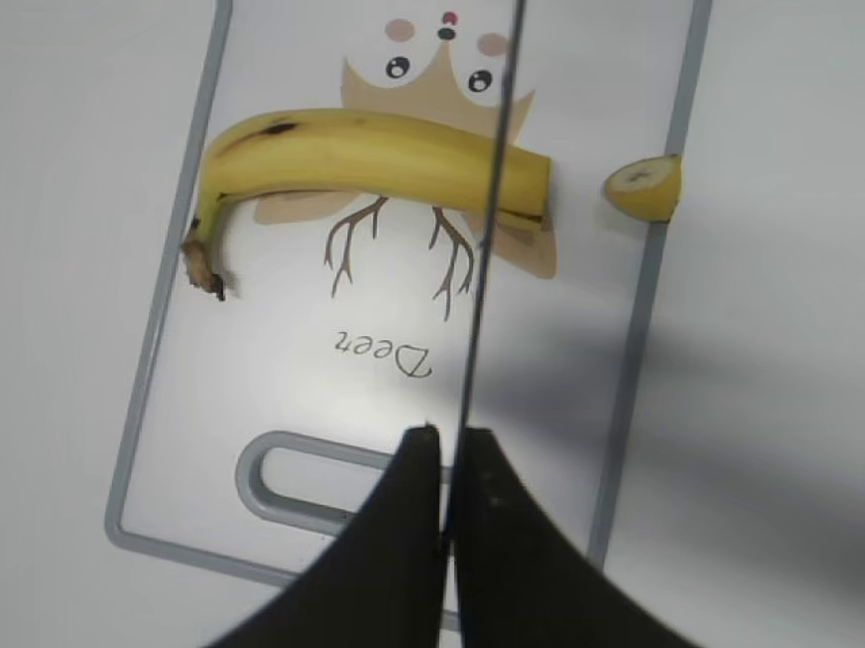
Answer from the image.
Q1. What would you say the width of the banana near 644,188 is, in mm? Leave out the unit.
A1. 30

